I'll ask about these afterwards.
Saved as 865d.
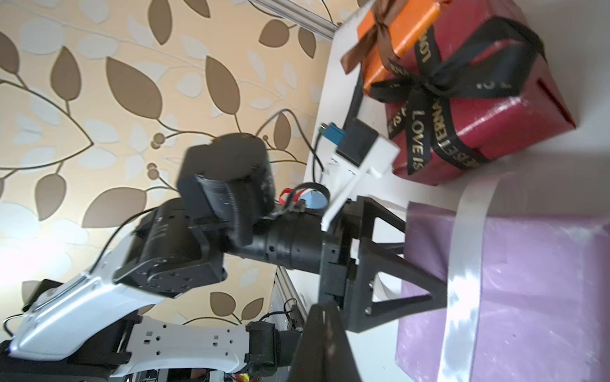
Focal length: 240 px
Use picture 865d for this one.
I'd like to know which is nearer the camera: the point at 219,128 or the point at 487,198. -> The point at 487,198
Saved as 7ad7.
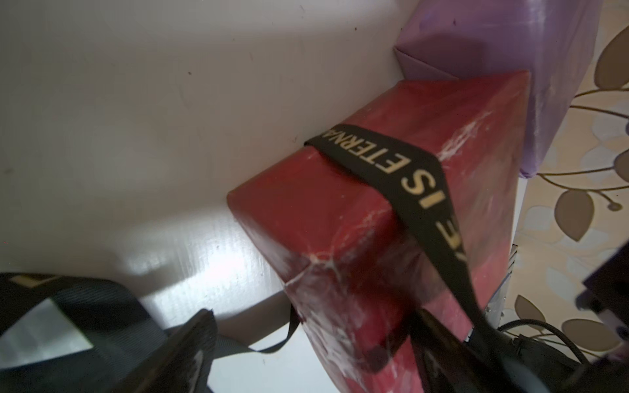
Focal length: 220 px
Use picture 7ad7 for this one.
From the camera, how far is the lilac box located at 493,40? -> About 11.2 cm
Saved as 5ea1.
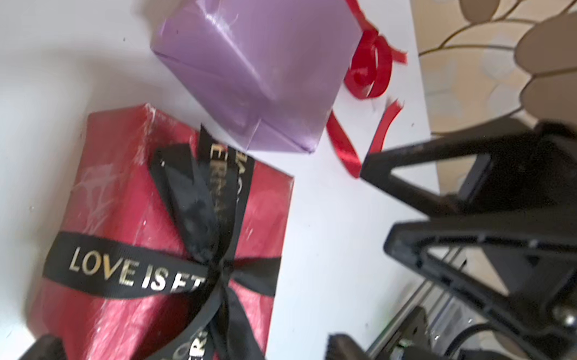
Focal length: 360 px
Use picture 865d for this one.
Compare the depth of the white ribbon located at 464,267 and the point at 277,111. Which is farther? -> The point at 277,111
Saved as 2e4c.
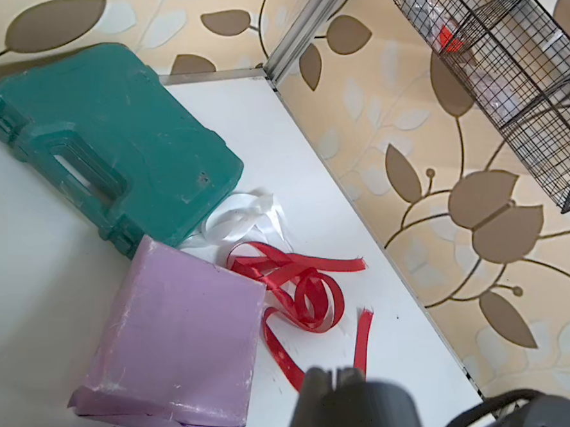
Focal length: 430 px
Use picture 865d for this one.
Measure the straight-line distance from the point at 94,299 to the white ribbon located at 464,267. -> About 34.6 cm
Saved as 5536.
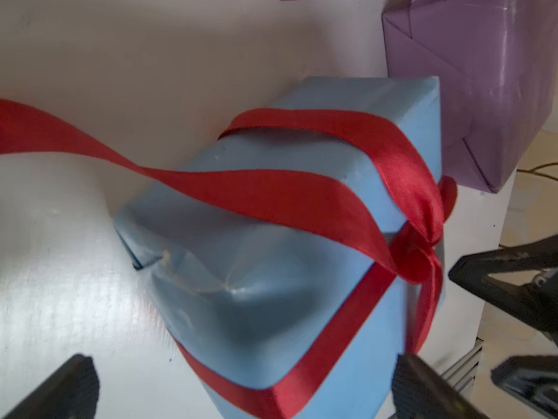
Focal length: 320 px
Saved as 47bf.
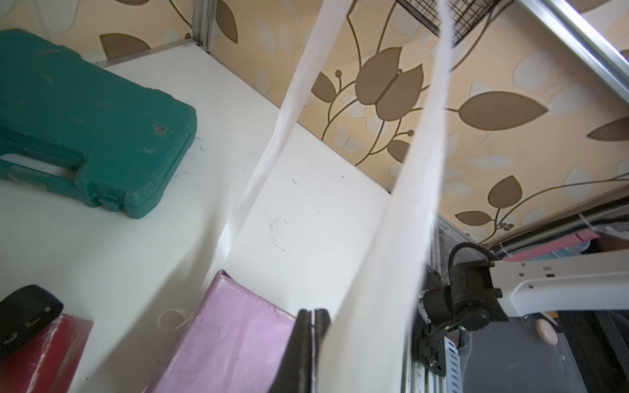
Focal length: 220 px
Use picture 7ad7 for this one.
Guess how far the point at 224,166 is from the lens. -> About 10.8 cm
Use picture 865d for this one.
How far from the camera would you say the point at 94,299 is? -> About 26.0 cm
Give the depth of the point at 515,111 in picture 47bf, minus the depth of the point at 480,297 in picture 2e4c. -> -28.9 cm
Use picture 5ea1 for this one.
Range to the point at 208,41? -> About 22.6 cm
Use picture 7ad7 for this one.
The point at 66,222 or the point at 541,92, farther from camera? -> The point at 541,92
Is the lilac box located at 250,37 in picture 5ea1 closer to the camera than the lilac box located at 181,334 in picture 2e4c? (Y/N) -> Y
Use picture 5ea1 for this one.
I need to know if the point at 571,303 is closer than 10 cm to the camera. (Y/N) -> N
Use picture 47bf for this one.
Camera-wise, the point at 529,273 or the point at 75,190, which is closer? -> The point at 75,190
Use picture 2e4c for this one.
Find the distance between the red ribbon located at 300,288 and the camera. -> About 59.0 cm
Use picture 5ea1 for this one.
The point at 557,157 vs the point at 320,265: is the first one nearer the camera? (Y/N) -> Y
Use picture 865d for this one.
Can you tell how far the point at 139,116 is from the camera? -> About 66.5 cm
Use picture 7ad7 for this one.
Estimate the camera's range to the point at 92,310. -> About 8.7 cm
